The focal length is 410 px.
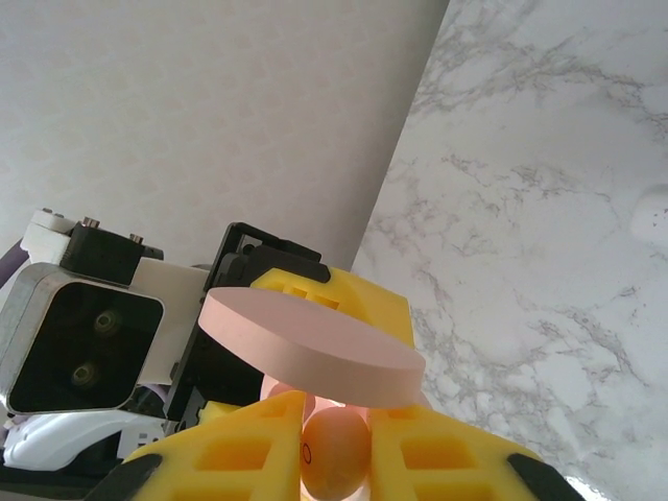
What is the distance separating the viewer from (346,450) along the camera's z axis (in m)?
0.08

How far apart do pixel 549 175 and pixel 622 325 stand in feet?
0.59

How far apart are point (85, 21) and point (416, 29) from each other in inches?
21.79

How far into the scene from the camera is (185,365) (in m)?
0.16

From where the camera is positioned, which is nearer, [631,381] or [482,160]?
[631,381]

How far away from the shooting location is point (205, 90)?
649 millimetres

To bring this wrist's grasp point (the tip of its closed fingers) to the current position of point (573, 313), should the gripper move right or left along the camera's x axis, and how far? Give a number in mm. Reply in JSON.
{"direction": "right", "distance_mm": 230}

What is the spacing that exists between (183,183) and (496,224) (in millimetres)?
482

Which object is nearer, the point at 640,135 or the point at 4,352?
the point at 4,352

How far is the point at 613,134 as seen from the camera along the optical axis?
40.3 centimetres

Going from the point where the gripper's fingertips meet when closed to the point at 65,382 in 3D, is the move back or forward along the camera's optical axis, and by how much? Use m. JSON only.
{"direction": "forward", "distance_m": 0.033}

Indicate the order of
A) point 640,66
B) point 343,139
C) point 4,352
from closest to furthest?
1. point 4,352
2. point 640,66
3. point 343,139

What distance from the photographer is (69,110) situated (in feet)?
1.90

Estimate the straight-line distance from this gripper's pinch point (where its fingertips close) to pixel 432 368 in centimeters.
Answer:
47.5

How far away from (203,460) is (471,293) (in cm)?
48.2

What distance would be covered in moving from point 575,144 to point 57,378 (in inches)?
19.19

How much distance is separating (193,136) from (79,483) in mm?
489

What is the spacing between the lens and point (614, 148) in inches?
15.72

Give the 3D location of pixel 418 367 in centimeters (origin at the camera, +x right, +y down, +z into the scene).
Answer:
(1.6, 2.2, 8.0)

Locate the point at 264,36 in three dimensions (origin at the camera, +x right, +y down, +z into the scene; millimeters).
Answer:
(-113, -354, 666)

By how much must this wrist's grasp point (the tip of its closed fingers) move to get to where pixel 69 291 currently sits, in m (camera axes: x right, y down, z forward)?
(-0.079, -0.024, 0.028)

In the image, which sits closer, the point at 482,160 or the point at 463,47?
the point at 482,160

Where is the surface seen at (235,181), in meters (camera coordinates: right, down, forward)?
(-0.169, -0.125, 0.705)

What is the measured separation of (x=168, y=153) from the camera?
2.130ft

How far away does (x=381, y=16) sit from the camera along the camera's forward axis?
0.74 m

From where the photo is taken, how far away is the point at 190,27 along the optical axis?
2.027 ft

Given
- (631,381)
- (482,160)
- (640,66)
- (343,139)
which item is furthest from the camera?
(343,139)
